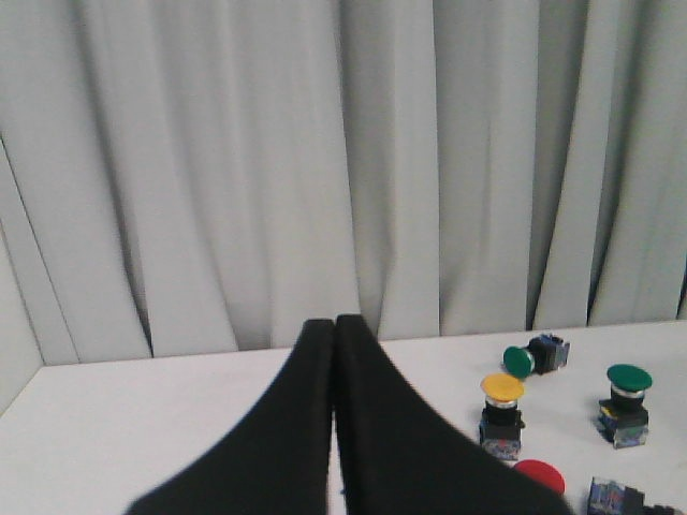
Measure pixel column 339, row 442 to pixel column 436, row 413, straight line. Report lengths in mm.
25
Measure pixel column 30, row 146 to pixel column 556, row 458, straight line. Report lengths in mm.
627
Measure pixel column 13, row 138 to pixel column 174, row 19, straight line. Report lengths in mm.
219
Which has more distance from the camera: pixel column 339, row 442 or pixel column 30, row 146?
pixel column 30, row 146
I'm checking: pixel column 556, row 458 further than 280 mm from the camera?
yes
What's the camera depth reading for pixel column 174, row 19? Report lengths in mm.
544
Which sits in front relative to the camera, pixel column 436, row 413 or pixel column 13, row 138?
pixel column 436, row 413
